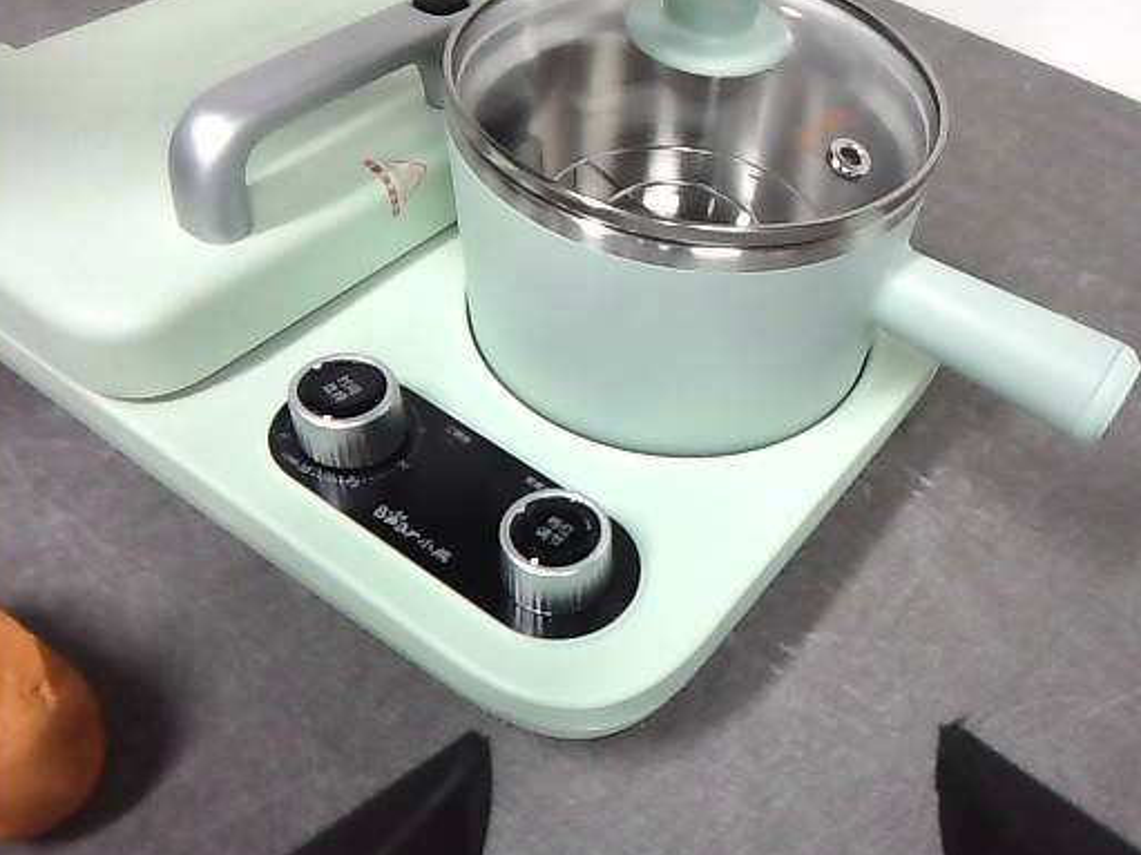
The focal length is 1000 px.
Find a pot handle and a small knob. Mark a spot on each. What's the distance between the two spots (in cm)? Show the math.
Pot handle: pixel (1068, 373), depth ≈ 29.9 cm
Small knob: pixel (344, 400), depth ≈ 31.2 cm
Difference across the image ≈ 21.9 cm
Depth difference = 31.2 − 29.9 = 1.3 cm
Straight-line distance = √(difference across the image² + depth difference²) = √(21.9² + 1.3²) = 21.9 cm
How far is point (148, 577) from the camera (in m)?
0.352
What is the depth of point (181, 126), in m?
0.311
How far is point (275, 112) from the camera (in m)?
0.320
